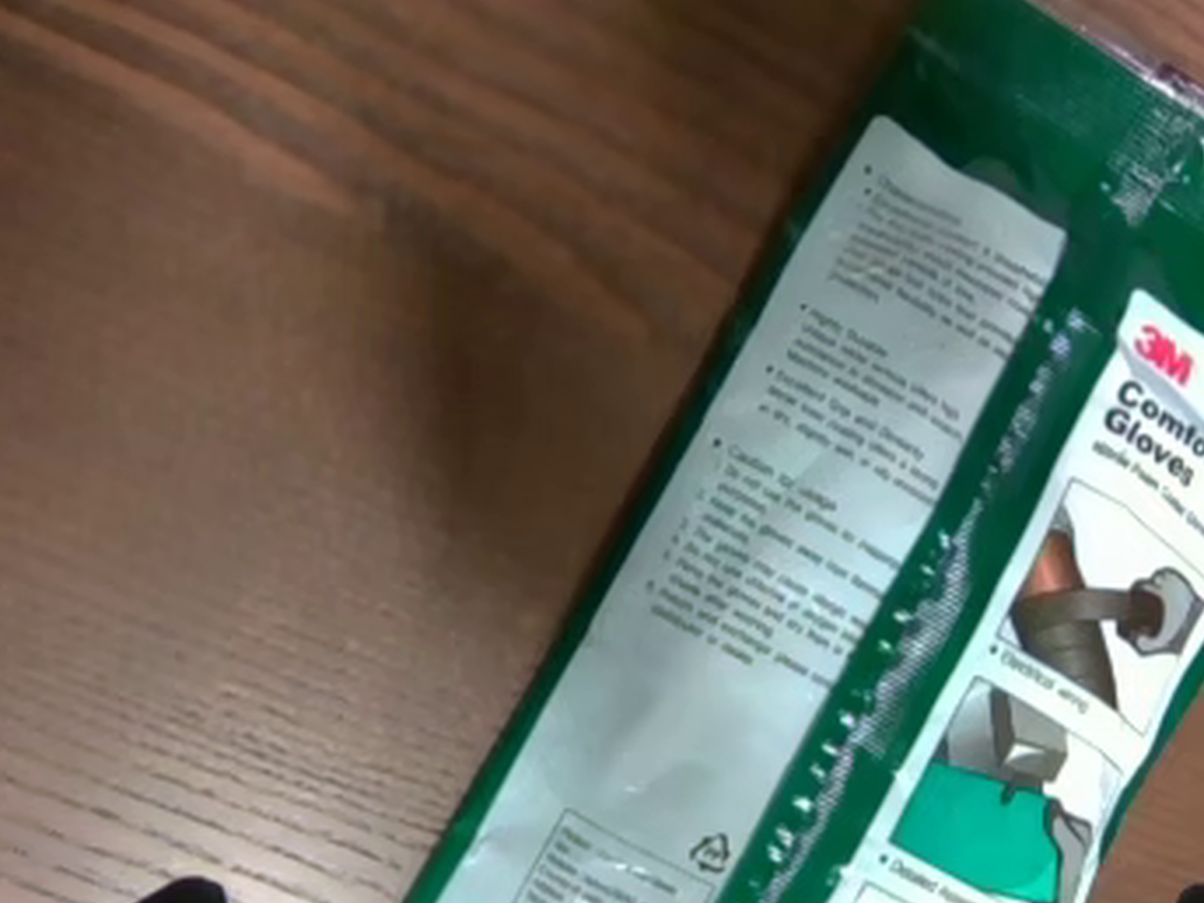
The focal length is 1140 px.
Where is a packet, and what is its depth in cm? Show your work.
Location: (1079, 320)
Edge pixels: (613, 550), (1114, 829)
Size in the image = √((1114 − 613)² + (829 − 550)²) = 573 px
True size ≈ 12.4 cm
Distance from the camera = focal length × true size ÷ size in the image = 1140 × 12.4 ÷ 573 = 24.7 cm
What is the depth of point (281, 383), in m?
0.227
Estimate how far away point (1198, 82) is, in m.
0.265
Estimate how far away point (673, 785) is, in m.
0.225
